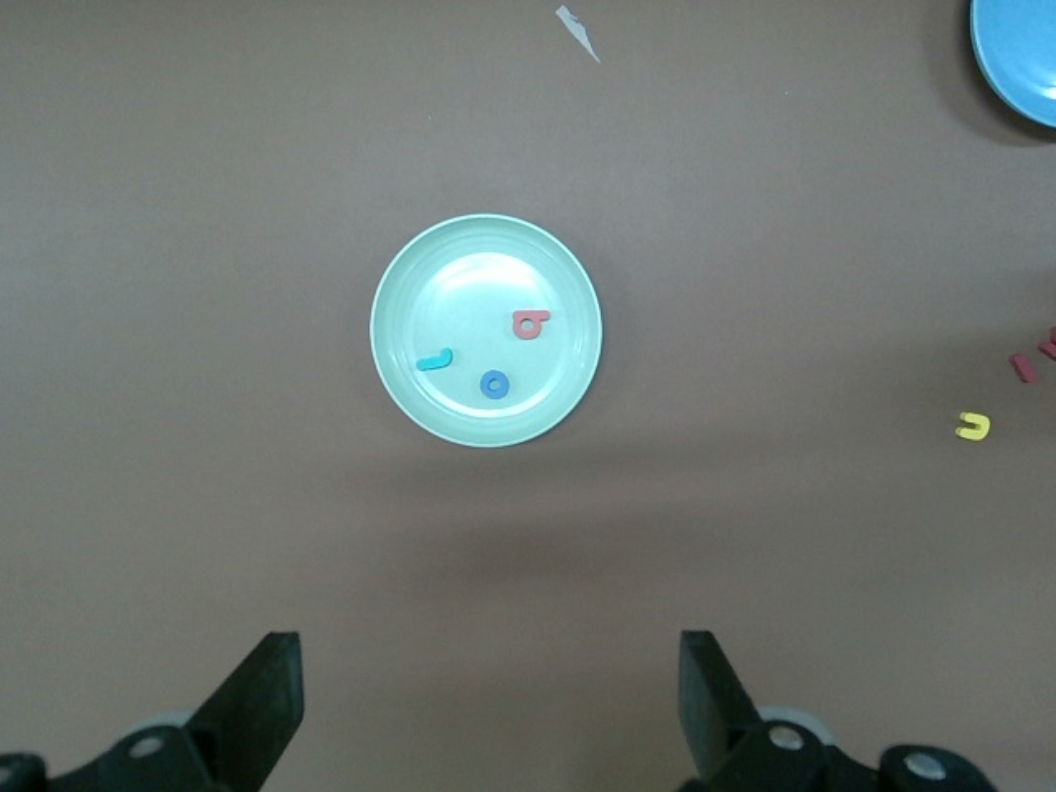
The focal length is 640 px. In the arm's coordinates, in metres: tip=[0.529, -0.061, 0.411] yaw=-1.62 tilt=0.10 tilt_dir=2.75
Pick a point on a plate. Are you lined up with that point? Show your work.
Plate: at (485, 314)
Going straight down, the gripper lands at: (536, 390)
Offset right in the picture: about -0.042 m
Offset up in the picture: about 0.067 m
Picture right, in the arm's axes = (cos(yaw), sin(yaw)) = (cos(-1.62), sin(-1.62)) = (-0.049, -0.999)
Picture up, in the arm's axes = (-sin(yaw), cos(yaw)) = (0.999, -0.049)
Move = offset right * picture right + offset up * picture up = -0.042 * (-0.049, -0.999) + 0.067 * (0.999, -0.049) = (0.069, 0.039) m
New position = tip + move = (0.529, -0.061) + (0.069, 0.039) = (0.598, -0.022) m
Length of the move = sqrt(0.069^2 + 0.039^2) = 0.079 m
Lined up (within 0.02 m)? 0.079 >= 0.02, so no
